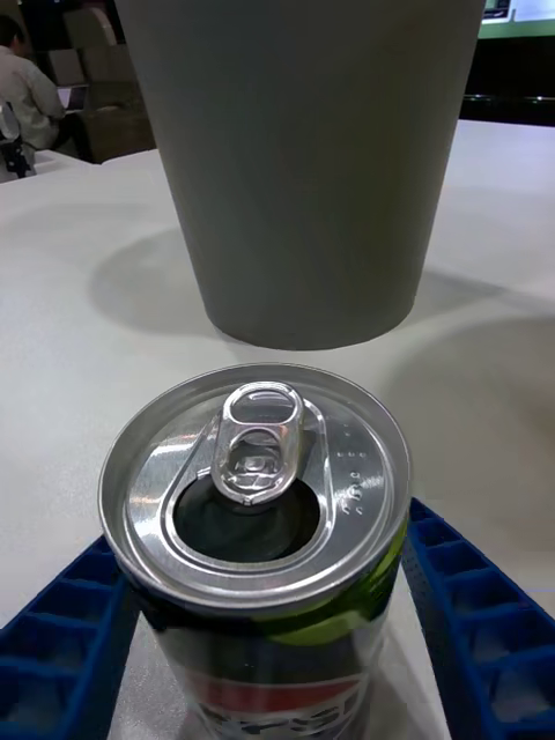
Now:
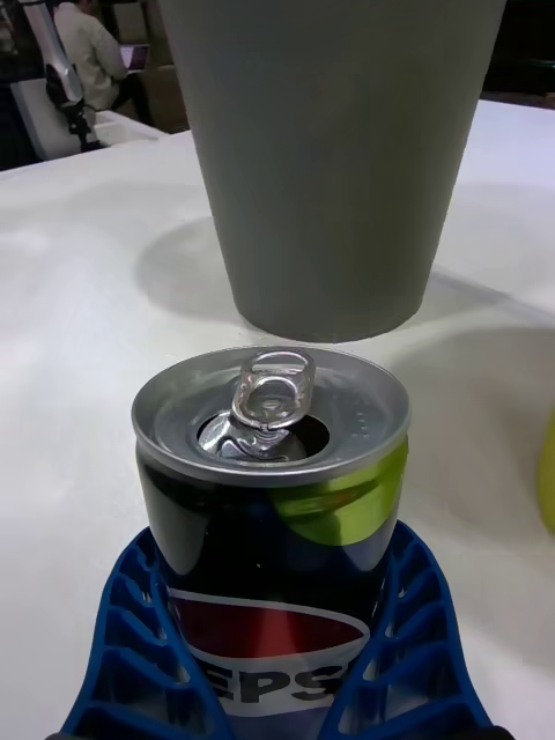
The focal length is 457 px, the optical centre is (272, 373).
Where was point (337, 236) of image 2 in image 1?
[327, 222]
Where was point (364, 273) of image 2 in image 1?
[358, 265]
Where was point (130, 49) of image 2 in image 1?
[67, 90]
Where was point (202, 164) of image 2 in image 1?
[164, 151]
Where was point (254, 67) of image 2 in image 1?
[227, 15]
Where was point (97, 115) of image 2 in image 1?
[36, 154]
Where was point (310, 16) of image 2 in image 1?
out of view
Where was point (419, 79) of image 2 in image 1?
[416, 28]
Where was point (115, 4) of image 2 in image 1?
[50, 50]
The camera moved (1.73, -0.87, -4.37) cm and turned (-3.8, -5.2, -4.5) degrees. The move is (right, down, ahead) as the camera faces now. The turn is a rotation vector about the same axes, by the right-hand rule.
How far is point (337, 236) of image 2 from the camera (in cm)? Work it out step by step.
Same point in image 1: (327, 222)
Lens distortion: small
With the camera's turn undone = (327, 222) rotated by (3.8, 5.2, 4.5) degrees = (385, 191)
Shift in x = 385 - 337 = 48 px
Pixels from centre = 385 - 272 = 113 px
Depth = (focal length · move right - pixels from centre · move ahead) / shift = (457 · 1.73 - 113 · (-4.37)) / 48 = (790.61 - (-493.81)) / 48 = 1284.42 / 48 = 26.8 cm
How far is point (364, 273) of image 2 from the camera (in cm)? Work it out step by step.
Same point in image 1: (358, 265)
Lens distortion: small
With the camera's turn undone = (358, 265) rotated by (3.8, 5.2, 4.5) degrees = (414, 239)
Shift in x = 414 - 364 = 50 px
Pixels from centre = 414 - 272 = 142 px
Depth = (focal length · move right - pixels from centre · move ahead) / shift = (457 · 1.73 - 142 · (-4.37)) / 50 = (790.61 - (-620.54)) / 50 = 1411.15 / 50 = 28.2 cm
